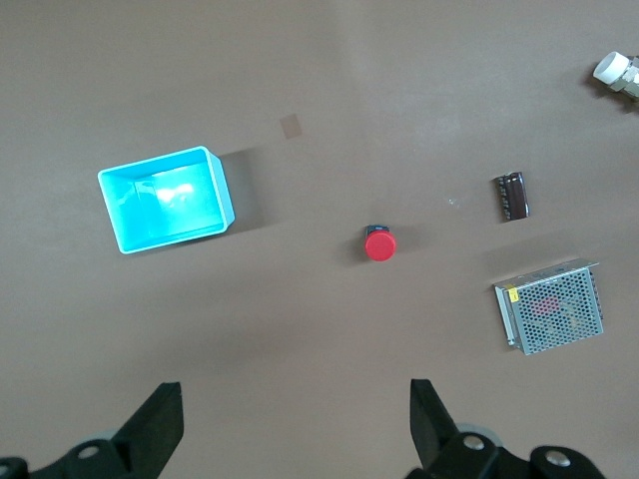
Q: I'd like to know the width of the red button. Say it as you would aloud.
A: Thirty-eight millimetres
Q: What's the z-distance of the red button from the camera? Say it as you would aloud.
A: Four hundred seventy-four millimetres
